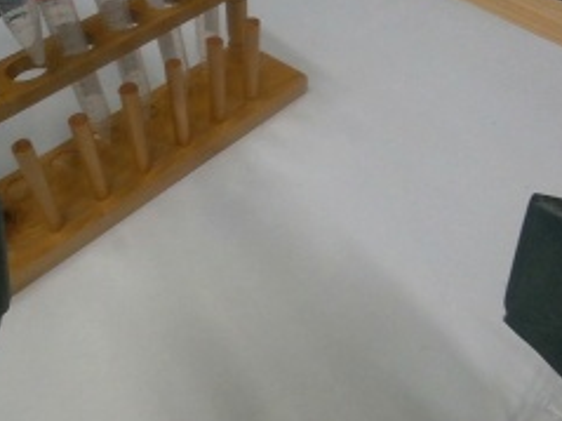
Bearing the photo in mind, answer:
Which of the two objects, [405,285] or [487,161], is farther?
[487,161]

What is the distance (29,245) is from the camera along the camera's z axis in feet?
0.831

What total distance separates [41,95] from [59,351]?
0.407 ft

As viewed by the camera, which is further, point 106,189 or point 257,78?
point 257,78

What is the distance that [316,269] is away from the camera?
271mm

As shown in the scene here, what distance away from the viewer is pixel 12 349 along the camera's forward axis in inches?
9.16

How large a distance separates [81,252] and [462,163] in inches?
8.99

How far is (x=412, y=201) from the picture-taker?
0.993 ft

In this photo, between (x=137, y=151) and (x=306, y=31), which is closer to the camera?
(x=137, y=151)

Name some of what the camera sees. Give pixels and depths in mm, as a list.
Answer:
- wooden rack [99, 170]: 260 mm

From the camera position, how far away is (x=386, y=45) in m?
0.404

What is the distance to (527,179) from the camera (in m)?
0.316

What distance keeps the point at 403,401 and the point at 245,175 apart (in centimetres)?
14.9

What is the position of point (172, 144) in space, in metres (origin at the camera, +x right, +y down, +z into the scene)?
(-0.067, -0.040, 0.307)

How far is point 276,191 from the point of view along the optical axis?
0.304 meters

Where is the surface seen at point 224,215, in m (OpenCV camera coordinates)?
(-0.033, 0.003, 0.291)

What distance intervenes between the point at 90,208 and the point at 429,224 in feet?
0.607

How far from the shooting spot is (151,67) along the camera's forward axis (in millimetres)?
381
